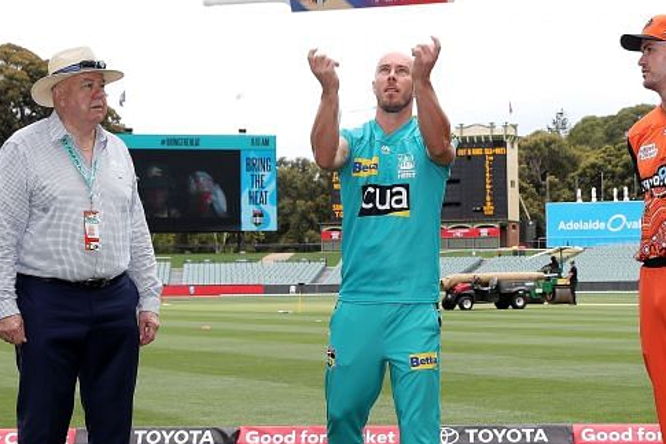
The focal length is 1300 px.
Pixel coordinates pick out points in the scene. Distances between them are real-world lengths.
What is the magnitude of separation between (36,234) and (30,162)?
0.36 m

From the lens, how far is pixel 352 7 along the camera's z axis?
7.97 m

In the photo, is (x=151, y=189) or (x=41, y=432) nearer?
(x=41, y=432)

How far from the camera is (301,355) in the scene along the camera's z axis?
22.5 metres

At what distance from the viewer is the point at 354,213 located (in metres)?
6.46

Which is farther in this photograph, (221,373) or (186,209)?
(186,209)

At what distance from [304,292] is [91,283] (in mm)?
71040

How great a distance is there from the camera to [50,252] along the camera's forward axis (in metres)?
6.29

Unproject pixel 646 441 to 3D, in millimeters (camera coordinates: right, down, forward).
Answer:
(2405, 1689, 9860)

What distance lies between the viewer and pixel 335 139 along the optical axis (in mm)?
6269

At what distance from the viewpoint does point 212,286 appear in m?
77.8

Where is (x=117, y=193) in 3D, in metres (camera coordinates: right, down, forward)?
(-1.07, -0.14, 6.55)

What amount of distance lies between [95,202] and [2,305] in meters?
0.67

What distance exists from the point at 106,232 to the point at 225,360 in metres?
15.1

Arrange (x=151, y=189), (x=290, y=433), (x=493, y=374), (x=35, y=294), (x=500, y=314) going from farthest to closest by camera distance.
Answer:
(x=151, y=189)
(x=500, y=314)
(x=493, y=374)
(x=290, y=433)
(x=35, y=294)

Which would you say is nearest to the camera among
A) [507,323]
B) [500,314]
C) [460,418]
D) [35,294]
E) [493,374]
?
[35,294]

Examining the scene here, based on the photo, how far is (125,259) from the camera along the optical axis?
6.48 metres

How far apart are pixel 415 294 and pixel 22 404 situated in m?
1.97

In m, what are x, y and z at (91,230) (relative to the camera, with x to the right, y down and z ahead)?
(-1.16, 0.04, 6.34)

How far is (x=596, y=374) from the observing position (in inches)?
689

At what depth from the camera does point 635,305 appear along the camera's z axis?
47.1 metres

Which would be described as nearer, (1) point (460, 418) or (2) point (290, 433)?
(2) point (290, 433)

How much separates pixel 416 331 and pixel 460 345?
18565mm
